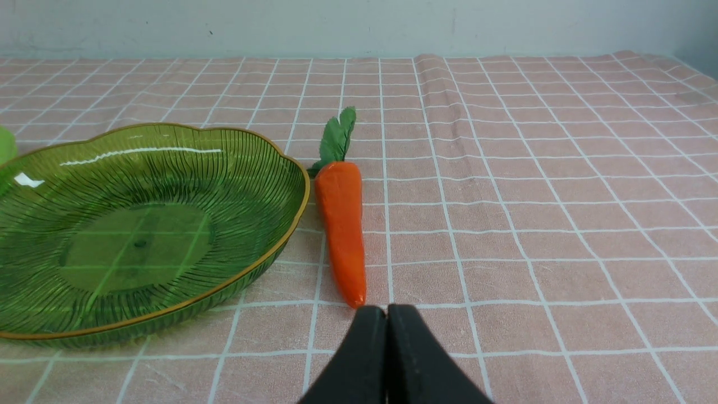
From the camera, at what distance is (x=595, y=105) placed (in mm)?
576

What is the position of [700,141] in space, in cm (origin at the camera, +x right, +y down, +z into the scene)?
(32.4, -6.9, 50.0)

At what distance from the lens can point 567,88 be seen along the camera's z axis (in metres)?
0.620

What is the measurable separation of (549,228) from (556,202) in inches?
1.54

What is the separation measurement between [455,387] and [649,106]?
1.936 ft

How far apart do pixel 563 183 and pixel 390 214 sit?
159 millimetres

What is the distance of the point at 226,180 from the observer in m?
0.425

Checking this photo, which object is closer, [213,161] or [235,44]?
[213,161]

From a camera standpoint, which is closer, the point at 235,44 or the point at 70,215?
the point at 70,215

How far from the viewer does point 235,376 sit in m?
0.270

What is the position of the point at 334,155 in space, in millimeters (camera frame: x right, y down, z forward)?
(-30, -46, 419)

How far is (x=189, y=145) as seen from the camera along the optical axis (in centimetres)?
42.9

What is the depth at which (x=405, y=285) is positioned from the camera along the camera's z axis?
333 mm

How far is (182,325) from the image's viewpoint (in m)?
0.303

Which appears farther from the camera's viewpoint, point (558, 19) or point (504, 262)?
point (558, 19)

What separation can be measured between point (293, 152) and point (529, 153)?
0.226m

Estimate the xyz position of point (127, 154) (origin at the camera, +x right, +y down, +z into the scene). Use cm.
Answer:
(-20.0, -4.7, 42.3)

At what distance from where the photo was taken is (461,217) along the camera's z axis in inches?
15.72

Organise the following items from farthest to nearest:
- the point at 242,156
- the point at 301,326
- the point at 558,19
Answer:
the point at 558,19, the point at 242,156, the point at 301,326

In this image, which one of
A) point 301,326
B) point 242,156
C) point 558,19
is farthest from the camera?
point 558,19

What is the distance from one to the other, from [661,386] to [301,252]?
0.229 m

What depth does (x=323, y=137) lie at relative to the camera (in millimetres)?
419

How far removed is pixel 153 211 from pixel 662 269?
1.231ft
